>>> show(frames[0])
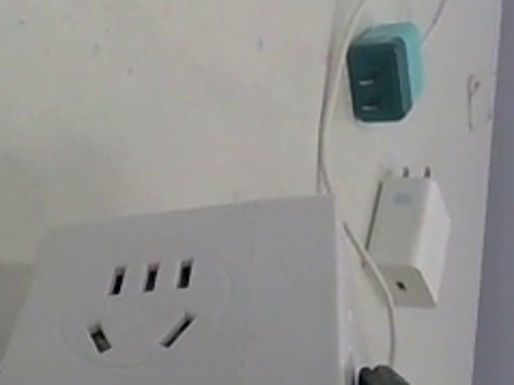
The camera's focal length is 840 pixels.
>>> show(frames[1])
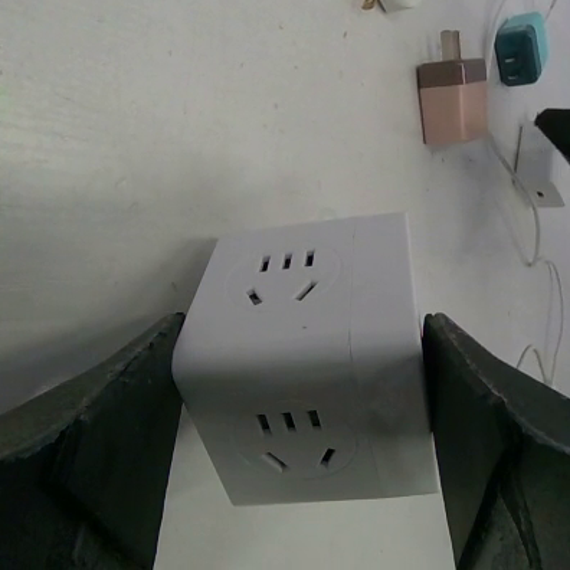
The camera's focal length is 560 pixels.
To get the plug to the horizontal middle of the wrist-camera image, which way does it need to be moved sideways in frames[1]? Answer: left
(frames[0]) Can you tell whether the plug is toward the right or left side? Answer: right
